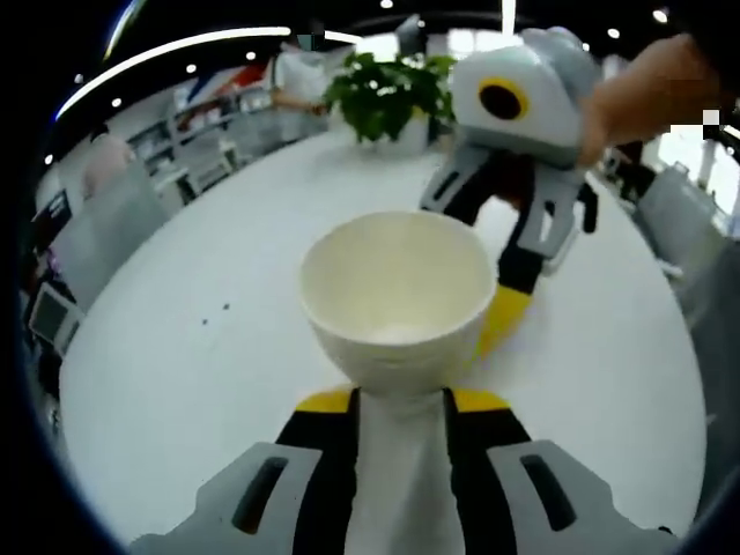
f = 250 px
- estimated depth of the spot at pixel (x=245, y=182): 60 cm
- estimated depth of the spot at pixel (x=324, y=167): 57 cm
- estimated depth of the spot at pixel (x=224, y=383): 17 cm
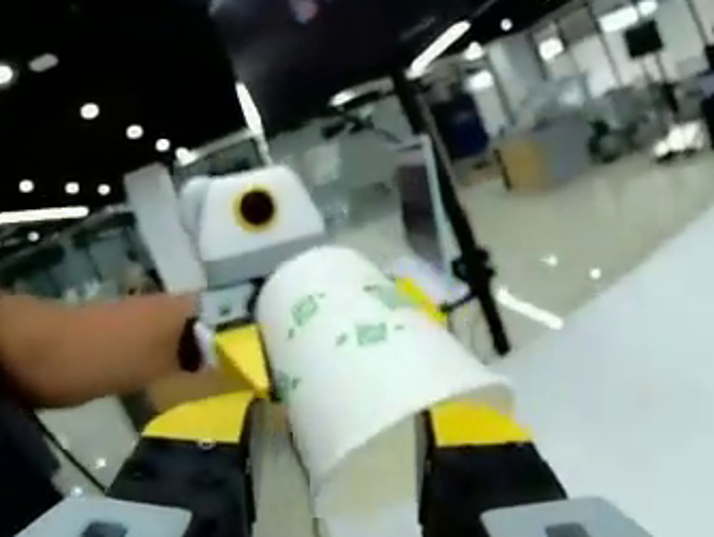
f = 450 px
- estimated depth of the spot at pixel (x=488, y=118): 583 cm
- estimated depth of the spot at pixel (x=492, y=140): 583 cm
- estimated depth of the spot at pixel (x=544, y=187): 523 cm
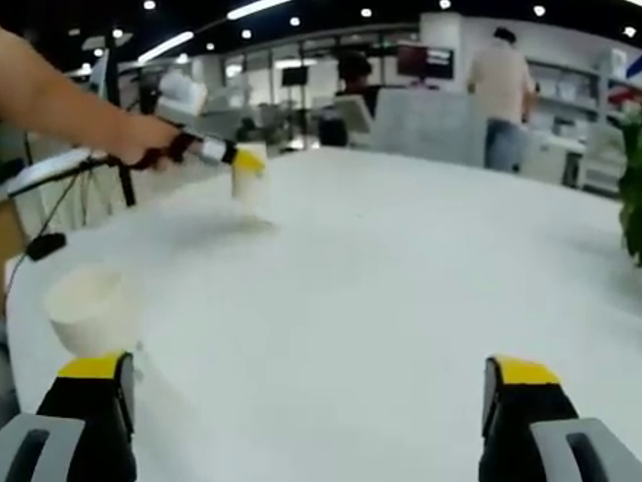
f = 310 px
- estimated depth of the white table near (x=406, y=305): 34 cm
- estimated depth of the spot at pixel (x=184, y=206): 65 cm
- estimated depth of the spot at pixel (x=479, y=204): 63 cm
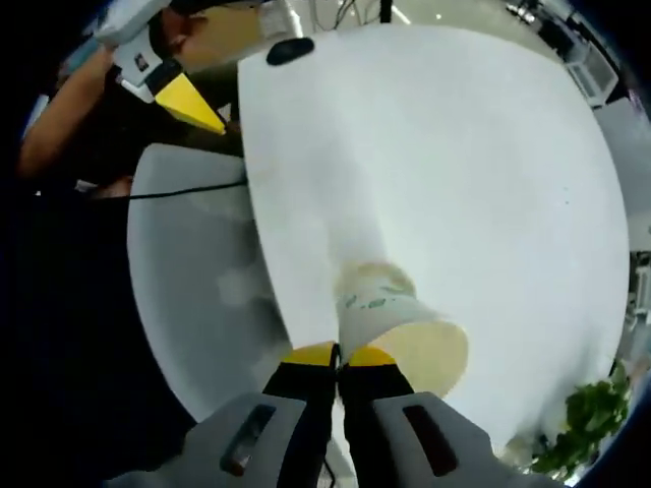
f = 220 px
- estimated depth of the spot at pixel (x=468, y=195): 27 cm
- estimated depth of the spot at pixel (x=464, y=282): 27 cm
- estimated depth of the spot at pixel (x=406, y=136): 28 cm
